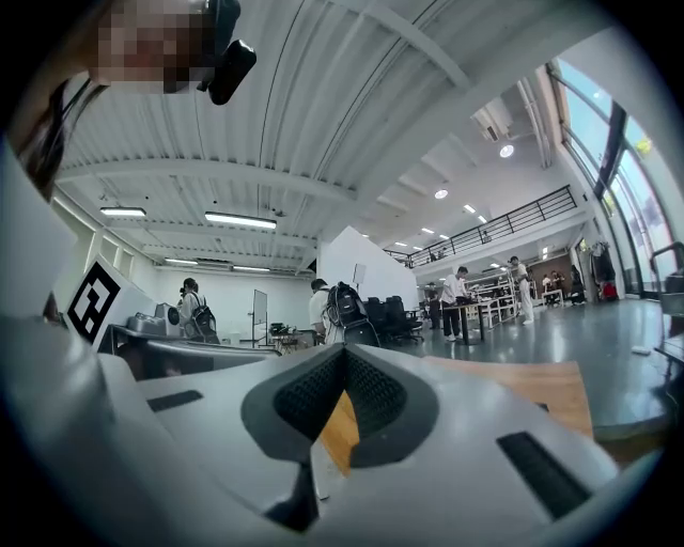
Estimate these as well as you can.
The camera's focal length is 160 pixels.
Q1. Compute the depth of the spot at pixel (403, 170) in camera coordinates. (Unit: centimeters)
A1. The range from the camera to the spot at pixel (403, 170) is 167.1 cm.

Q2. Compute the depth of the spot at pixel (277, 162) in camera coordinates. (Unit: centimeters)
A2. The range from the camera to the spot at pixel (277, 162) is 174.9 cm.

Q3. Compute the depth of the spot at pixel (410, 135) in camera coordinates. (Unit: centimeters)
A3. The range from the camera to the spot at pixel (410, 135) is 137.1 cm.

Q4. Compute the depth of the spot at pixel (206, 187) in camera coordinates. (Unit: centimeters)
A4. The range from the camera to the spot at pixel (206, 187) is 189.5 cm.

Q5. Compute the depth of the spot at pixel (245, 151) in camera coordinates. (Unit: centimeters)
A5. The range from the camera to the spot at pixel (245, 151) is 149.2 cm.

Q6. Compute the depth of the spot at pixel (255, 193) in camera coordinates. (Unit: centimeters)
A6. The range from the camera to the spot at pixel (255, 193) is 224.0 cm.

